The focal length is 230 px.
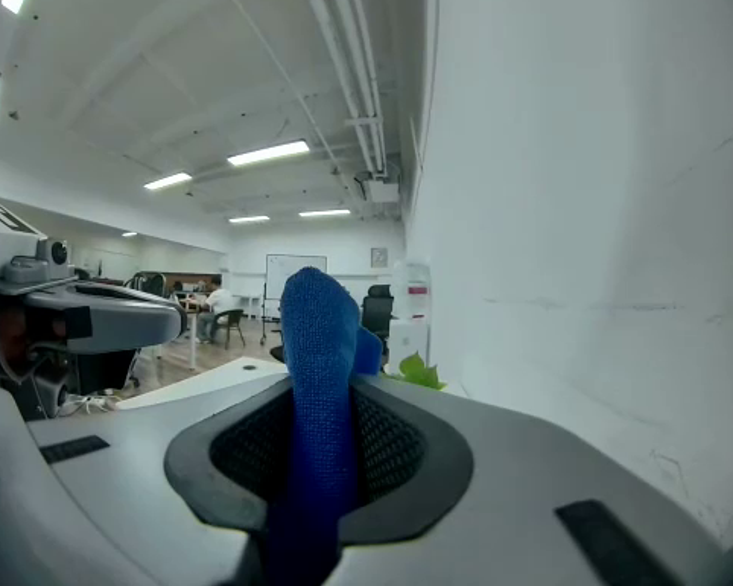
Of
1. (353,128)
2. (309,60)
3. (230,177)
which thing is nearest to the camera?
(309,60)

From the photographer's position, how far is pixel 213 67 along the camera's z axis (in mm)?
1530

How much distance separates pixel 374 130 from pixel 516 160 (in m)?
2.169

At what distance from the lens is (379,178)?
11.074ft

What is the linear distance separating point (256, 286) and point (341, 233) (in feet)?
8.129

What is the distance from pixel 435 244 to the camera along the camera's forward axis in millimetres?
1479

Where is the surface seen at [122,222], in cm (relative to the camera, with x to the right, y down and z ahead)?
(-557.7, -141.3, 336.3)

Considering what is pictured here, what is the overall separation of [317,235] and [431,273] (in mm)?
4059

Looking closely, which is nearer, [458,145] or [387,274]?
[458,145]

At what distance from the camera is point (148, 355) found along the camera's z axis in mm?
2428

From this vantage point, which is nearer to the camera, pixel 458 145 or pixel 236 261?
pixel 458 145

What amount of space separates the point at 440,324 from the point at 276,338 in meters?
3.830

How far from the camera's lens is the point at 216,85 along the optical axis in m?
1.810

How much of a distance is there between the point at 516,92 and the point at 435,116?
92.2 centimetres

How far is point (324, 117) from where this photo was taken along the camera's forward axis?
8.790ft

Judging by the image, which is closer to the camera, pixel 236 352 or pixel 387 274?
pixel 236 352

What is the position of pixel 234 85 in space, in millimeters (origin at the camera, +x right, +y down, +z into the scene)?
(-1595, -2591, 1885)

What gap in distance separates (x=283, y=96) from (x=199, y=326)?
3954 millimetres

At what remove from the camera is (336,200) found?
16.357ft

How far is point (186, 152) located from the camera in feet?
9.866

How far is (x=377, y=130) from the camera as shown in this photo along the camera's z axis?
6.635 feet

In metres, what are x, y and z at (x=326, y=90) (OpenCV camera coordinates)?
(-0.424, -2.508, 2.177)

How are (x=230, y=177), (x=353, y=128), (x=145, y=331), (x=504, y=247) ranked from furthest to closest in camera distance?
(x=230, y=177) → (x=353, y=128) → (x=504, y=247) → (x=145, y=331)
